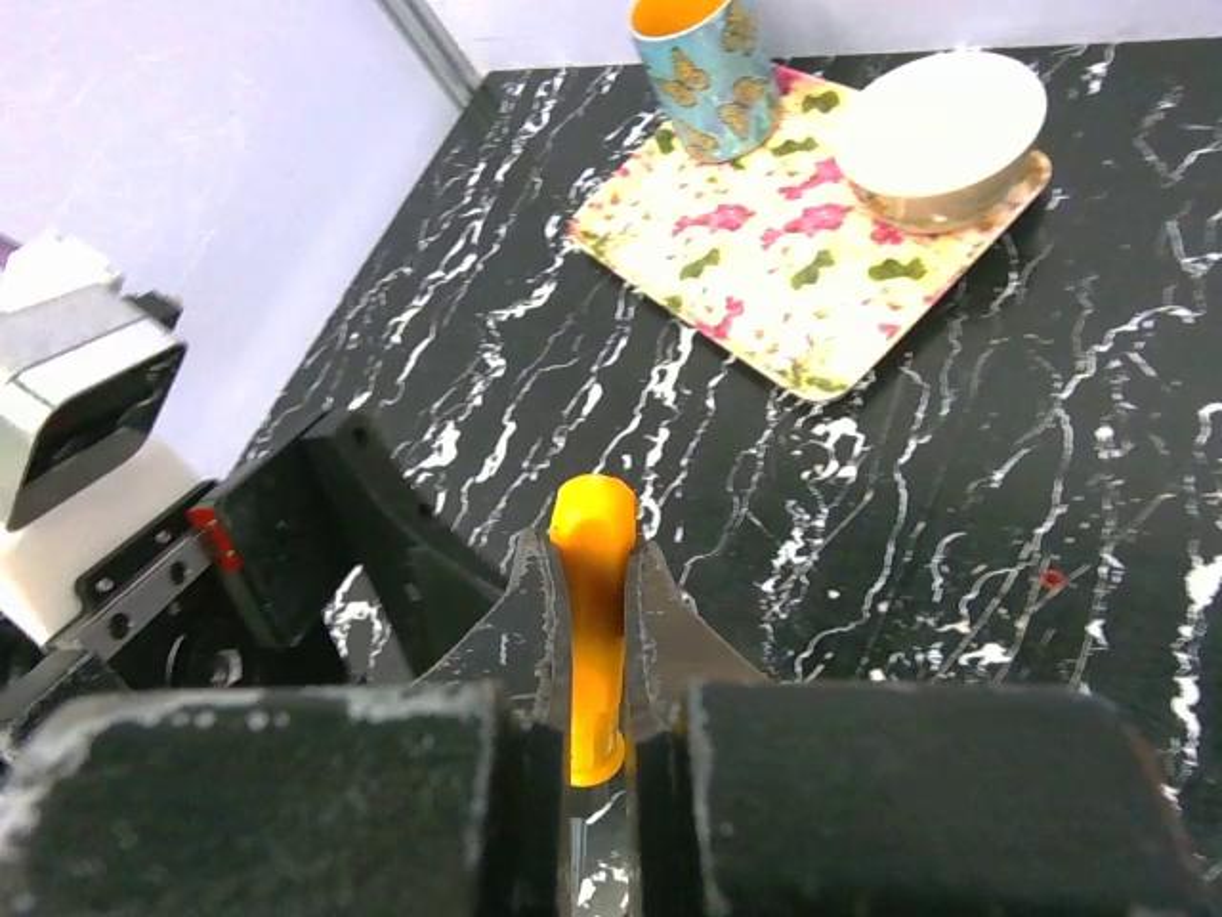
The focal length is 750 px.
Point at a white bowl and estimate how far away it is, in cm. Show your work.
Pixel: (936, 138)
Endpoints: (870, 205), (1014, 61)
Size in the image = sqrt((1014 - 870)^2 + (205 - 61)^2) = 204 px
Physical size: about 11.6 cm
Depth = focal length * physical size / size in the image = 750 * 11.6 / 204 = 42.6 cm
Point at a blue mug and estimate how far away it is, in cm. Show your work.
Pixel: (707, 62)
Endpoints: (655, 88), (766, 57)
Size in the image = sqrt((766 - 655)^2 + (88 - 57)^2) = 115 px
Physical size: about 8.0 cm
Depth = focal length * physical size / size in the image = 750 * 8.0 / 115 = 52.2 cm
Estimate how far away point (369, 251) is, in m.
0.759
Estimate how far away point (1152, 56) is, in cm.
46.9
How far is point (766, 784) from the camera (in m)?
0.039
